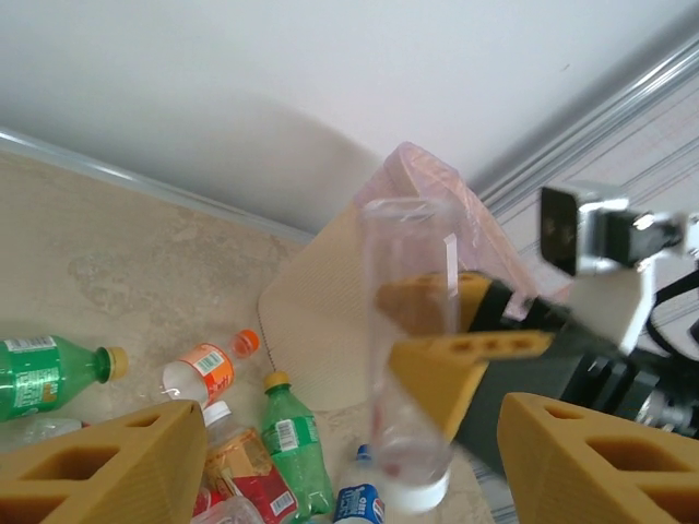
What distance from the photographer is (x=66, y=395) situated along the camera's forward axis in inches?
13.35

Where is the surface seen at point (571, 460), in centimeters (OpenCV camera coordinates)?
(3.4, 3.0, 6.3)

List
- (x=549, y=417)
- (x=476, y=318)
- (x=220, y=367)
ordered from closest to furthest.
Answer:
1. (x=549, y=417)
2. (x=476, y=318)
3. (x=220, y=367)

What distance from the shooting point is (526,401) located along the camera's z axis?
0.085m

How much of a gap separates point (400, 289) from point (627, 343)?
0.108 meters

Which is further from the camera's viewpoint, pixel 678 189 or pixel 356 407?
pixel 678 189

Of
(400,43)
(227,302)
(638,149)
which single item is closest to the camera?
(227,302)

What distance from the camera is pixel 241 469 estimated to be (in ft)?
1.305

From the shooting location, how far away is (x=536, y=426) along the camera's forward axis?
74 millimetres

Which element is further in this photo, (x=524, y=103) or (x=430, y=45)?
(x=524, y=103)

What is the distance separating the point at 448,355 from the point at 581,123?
82.3 cm

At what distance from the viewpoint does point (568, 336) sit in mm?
176

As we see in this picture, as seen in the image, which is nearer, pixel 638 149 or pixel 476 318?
pixel 476 318

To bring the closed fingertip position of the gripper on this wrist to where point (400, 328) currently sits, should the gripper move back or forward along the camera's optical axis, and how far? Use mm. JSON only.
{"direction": "forward", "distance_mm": 134}

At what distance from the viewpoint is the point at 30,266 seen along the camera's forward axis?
0.418m

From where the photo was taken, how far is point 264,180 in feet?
2.548

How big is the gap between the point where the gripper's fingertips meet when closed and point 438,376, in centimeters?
8.0

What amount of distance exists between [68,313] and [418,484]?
0.379 m

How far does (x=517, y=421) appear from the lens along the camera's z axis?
0.272 ft

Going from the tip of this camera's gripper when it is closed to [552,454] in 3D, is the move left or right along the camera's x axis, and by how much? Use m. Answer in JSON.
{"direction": "right", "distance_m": 0.033}

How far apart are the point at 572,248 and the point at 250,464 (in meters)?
0.347

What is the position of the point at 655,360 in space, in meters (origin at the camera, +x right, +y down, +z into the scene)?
(0.155, 0.051, 0.210)

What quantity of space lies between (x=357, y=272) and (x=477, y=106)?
48.0cm

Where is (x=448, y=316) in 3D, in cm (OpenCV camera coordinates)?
(5.2, 2.9, 21.7)

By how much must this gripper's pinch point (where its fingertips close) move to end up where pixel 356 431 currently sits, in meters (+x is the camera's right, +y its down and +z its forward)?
(0.016, 0.215, 0.521)

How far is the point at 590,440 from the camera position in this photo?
0.068m

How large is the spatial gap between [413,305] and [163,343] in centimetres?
35.4
